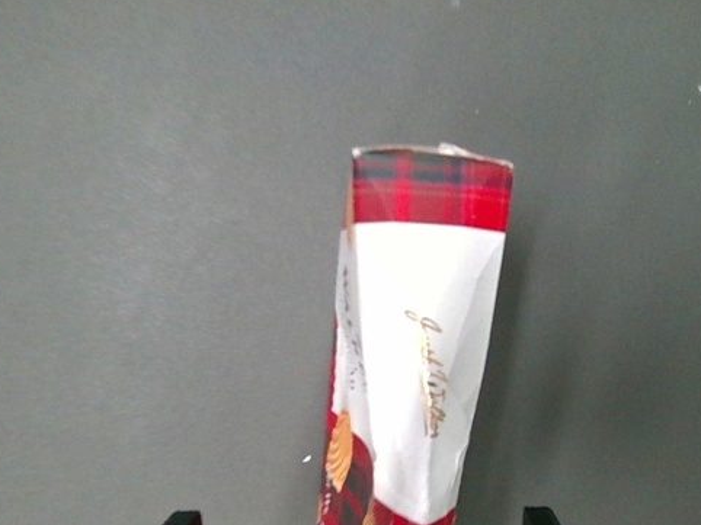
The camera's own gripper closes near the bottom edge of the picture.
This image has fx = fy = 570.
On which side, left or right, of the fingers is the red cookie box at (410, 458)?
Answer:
right
